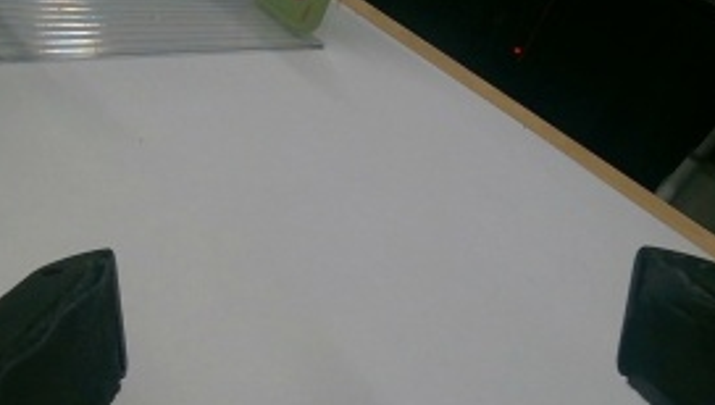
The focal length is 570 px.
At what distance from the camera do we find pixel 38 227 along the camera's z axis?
21.2 centimetres

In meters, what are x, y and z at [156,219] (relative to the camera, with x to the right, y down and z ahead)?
(-0.086, 0.007, 0.239)

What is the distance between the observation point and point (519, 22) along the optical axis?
1996 millimetres

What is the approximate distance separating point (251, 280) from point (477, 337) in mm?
103

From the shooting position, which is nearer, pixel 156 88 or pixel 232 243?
pixel 232 243

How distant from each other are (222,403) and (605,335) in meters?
0.201

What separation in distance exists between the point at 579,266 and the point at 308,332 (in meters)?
0.185

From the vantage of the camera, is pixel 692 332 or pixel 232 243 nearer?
pixel 692 332

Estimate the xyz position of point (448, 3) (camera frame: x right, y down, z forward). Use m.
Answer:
(0.241, -0.533, 1.590)

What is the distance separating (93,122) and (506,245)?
0.227 m

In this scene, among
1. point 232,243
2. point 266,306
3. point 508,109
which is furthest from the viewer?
point 508,109

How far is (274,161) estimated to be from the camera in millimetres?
307

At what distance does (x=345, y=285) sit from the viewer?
0.250m

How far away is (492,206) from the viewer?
1.159 feet

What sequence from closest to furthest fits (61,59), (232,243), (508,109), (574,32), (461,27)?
(232,243) < (61,59) < (508,109) < (461,27) < (574,32)

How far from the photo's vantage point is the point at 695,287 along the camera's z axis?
0.257 ft

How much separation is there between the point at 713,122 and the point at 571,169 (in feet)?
4.365

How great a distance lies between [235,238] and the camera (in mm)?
248

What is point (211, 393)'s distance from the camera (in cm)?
18.4

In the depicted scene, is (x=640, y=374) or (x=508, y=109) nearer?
(x=640, y=374)

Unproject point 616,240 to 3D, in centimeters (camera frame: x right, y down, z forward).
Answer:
(16.6, 2.5, 37.6)

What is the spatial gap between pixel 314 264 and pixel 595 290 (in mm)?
165

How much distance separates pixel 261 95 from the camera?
0.360 m
